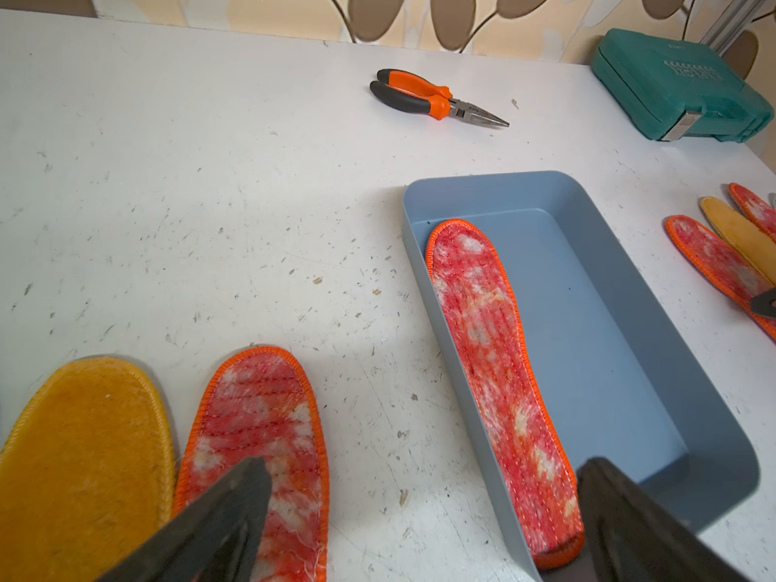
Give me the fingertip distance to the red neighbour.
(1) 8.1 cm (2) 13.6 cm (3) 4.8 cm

2

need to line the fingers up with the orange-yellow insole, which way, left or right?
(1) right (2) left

2

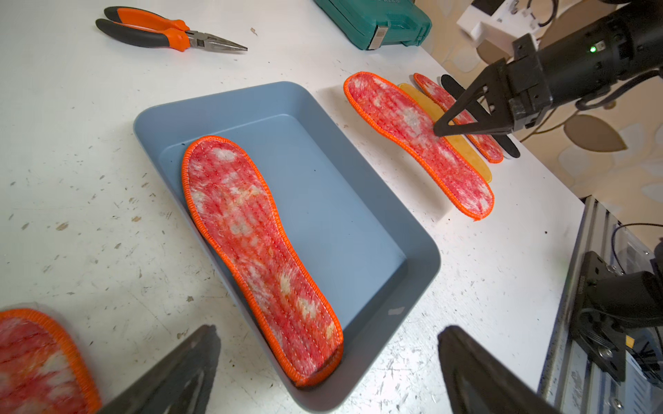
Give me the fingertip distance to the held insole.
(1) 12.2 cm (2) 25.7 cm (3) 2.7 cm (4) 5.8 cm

2

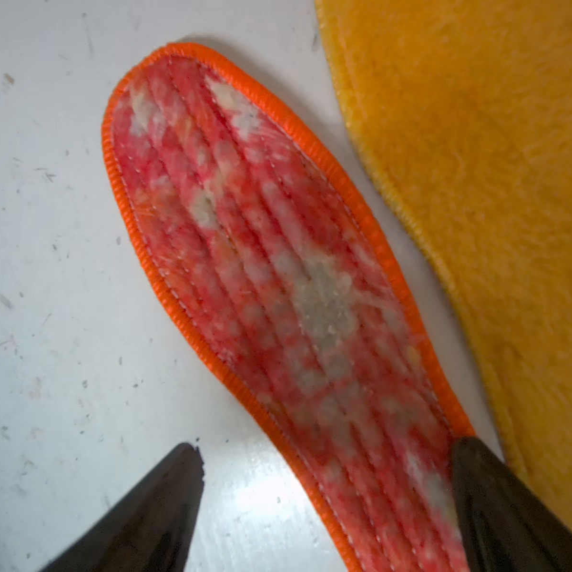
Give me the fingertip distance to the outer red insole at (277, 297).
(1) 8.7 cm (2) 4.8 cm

2

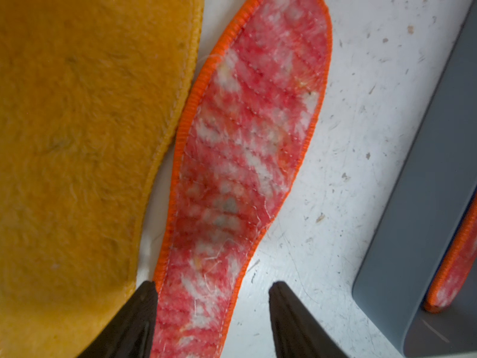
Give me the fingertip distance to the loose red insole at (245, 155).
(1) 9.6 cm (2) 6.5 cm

2

